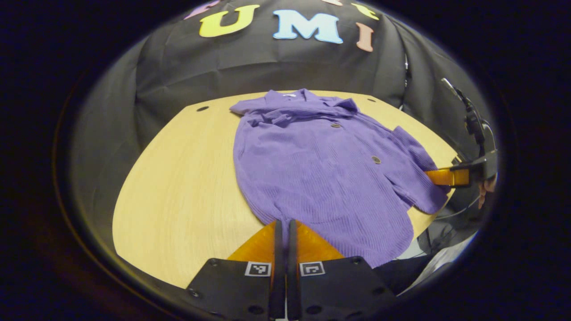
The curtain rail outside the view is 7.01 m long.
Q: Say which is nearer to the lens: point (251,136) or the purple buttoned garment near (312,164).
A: The purple buttoned garment near (312,164).
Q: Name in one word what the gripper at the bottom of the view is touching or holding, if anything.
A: Garment
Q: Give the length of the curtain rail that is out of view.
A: 7.01 m
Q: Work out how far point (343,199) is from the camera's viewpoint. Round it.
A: 8 inches.
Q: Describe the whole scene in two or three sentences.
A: A purple buttoned garment is spread out on a light wooden table, seen through a round fisheye view. Black gripper parts with orange fingers are at the bottom, and another orange-tipped gripper reaches in from the right. Dark fabric hangs behind the table, with colourful letters on it.
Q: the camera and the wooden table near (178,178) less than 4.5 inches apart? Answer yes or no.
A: No.
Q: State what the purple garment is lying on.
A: The purple garment is lying on a light wooden table.
